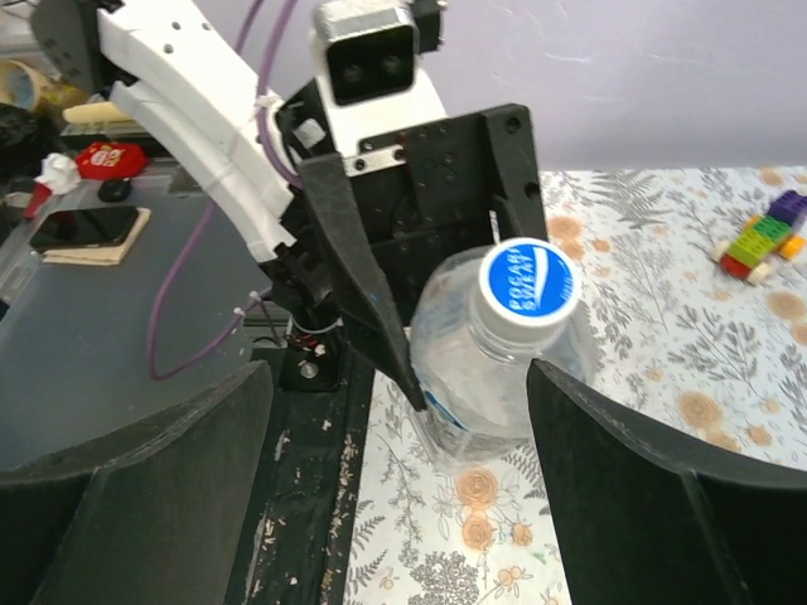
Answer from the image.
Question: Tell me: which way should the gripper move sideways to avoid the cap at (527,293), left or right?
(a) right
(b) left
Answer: b

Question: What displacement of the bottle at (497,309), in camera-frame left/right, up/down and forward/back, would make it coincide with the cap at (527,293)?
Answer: Right 9mm, up 5mm, forward 1mm

